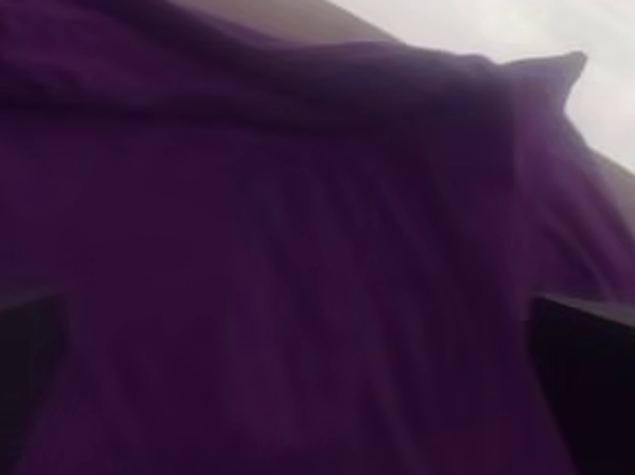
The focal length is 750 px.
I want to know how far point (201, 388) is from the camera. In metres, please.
Roughly 0.328 m from the viewpoint.

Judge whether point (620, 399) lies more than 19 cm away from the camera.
No

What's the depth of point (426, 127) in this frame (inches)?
15.5 in.

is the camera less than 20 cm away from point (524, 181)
No

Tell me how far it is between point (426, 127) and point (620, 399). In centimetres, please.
Roughly 31.9 cm in a straight line.

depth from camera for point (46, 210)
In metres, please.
About 0.362 m.

